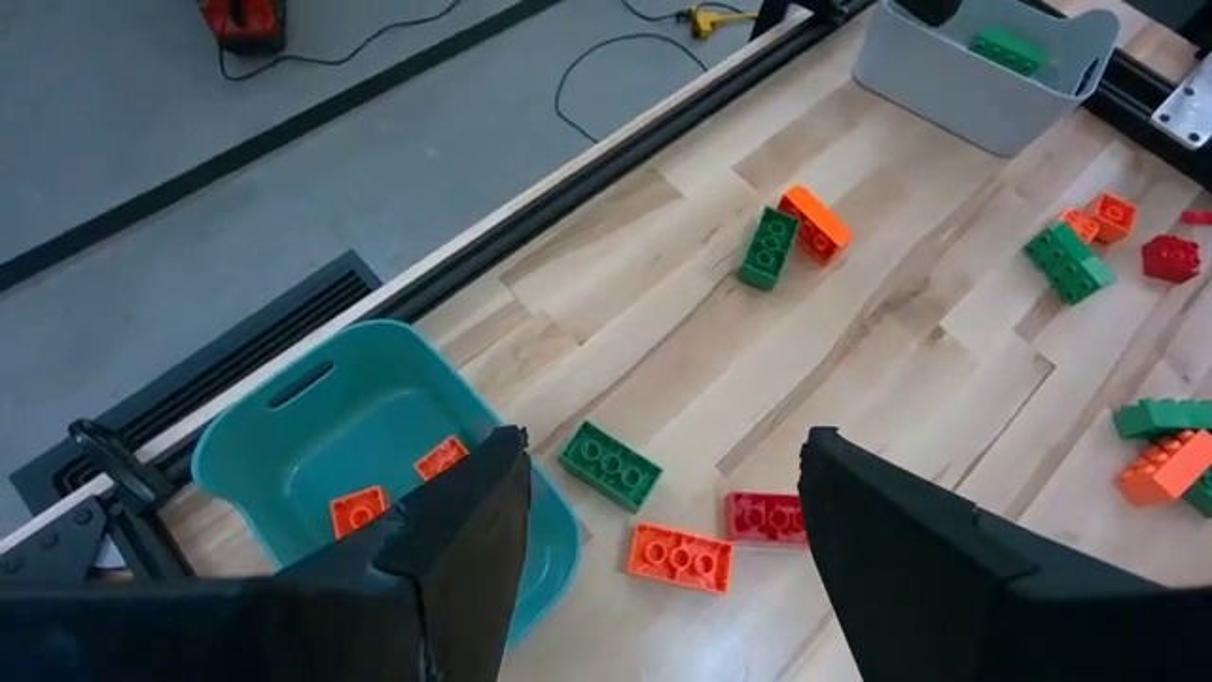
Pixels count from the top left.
Taking the top-left corner as the origin, which would have the maximum y pixel coordinate, the red block @ column 1167, row 252 or the orange block @ column 675, row 557?
Answer: the orange block
Looking from the camera, where would a wedge on the red block @ column 1167, row 252 stop it from drifting sideways into the orange block @ column 675, row 557, left or right?
Answer: left
Moving the red block @ column 1167, row 252 only sideways to close the gap with the green block @ column 603, row 463, does it go left or right?
Answer: left
